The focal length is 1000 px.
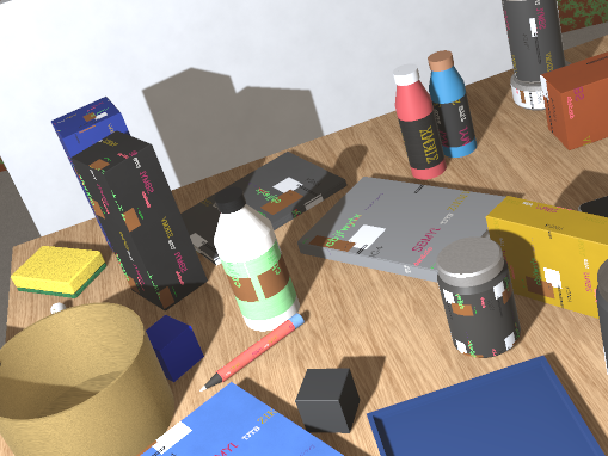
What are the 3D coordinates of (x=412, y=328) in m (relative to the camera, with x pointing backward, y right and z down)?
(-1.008, 0.110, 0.102)

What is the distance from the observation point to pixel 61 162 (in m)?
1.59

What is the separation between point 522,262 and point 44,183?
0.90 meters

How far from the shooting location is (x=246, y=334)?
1076 millimetres

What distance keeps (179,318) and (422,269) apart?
285mm

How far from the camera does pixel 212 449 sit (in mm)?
914

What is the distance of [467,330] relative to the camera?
0.92 m

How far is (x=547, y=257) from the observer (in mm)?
944

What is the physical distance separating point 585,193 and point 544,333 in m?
0.24

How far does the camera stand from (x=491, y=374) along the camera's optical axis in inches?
35.71

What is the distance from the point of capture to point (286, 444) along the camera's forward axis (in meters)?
0.89

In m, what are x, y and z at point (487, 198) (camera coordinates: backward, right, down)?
(-1.135, 0.209, -0.033)

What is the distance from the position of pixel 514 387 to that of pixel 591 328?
103 millimetres

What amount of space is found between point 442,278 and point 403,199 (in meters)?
0.28

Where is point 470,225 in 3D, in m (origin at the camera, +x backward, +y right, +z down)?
(-1.102, 0.184, -0.003)

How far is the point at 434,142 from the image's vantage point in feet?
3.99

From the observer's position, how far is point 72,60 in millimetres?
1516

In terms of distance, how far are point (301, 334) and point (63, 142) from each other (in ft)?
1.24
